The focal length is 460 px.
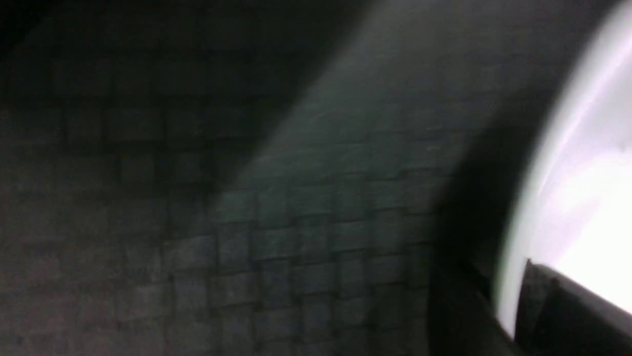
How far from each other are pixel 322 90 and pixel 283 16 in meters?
0.020

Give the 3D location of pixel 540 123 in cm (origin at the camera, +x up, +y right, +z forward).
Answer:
(1.6, 6.6, 13.8)

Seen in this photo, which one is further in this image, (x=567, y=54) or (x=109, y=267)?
(x=567, y=54)

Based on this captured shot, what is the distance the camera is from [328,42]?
0.385ft

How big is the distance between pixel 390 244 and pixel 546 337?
43 millimetres

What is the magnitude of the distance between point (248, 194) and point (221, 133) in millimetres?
16

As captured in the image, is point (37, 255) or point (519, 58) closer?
point (37, 255)

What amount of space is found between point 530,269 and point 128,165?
97 millimetres

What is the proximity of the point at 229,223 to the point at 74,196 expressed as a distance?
3.5 cm

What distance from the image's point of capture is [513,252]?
0.406 feet

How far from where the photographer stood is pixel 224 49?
11.0 cm

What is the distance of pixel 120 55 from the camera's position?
0.338 ft

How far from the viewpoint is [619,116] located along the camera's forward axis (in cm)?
13.2

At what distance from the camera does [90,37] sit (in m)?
0.101

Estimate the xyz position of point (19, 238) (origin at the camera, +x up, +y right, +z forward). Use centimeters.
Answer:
(-1.3, -6.4, 10.0)

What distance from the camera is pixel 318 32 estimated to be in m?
0.116

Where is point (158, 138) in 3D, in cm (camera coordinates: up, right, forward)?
(0.9, -3.6, 10.7)

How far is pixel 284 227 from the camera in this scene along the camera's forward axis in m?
0.117

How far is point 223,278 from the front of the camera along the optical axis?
113 mm

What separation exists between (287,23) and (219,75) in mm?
21
